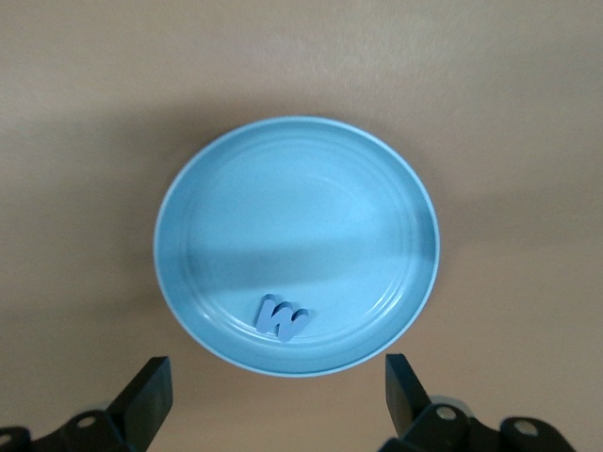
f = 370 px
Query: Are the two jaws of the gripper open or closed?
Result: Open, with a gap between them
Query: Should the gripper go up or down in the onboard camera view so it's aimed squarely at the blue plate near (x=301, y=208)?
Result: up
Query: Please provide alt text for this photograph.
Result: A robot gripper is positioned near a round blue dish that holds a small letter-shaped piece.
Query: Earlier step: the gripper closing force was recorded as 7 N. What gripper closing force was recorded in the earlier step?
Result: 7 N
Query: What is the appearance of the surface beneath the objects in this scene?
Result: The surface is plain, smooth and beige or tan, with soft shadows across it.
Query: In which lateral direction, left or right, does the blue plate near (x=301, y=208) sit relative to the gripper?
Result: right
